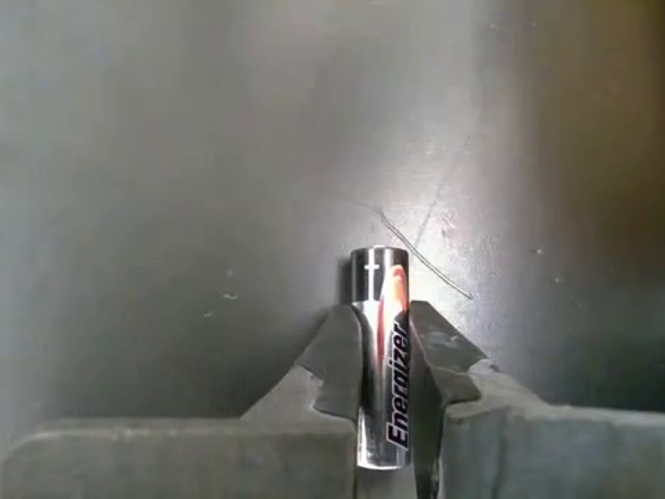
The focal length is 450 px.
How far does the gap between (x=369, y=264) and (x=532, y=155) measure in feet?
0.206

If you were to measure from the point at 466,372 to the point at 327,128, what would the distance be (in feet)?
0.253

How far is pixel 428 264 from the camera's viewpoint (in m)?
0.118

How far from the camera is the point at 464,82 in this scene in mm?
132

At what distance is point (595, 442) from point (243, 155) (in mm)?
102

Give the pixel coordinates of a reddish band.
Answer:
(381,347)

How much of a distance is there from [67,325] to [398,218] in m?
0.087

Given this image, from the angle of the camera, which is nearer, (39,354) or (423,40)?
(39,354)

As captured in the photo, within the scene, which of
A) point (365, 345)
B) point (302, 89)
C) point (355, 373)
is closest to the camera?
point (355, 373)

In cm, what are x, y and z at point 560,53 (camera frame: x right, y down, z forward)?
(6.8, -5.9, 13.7)

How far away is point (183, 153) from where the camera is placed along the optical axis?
11.7 cm

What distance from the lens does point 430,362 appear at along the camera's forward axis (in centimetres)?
7.6

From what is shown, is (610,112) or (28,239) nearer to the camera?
(28,239)

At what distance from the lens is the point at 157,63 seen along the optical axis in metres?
0.119

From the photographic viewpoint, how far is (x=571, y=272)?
0.125 m

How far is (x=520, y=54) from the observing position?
136 millimetres

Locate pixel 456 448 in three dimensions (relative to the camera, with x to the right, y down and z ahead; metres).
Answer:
(0.016, 0.025, 0.058)

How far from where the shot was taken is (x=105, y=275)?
0.354 ft
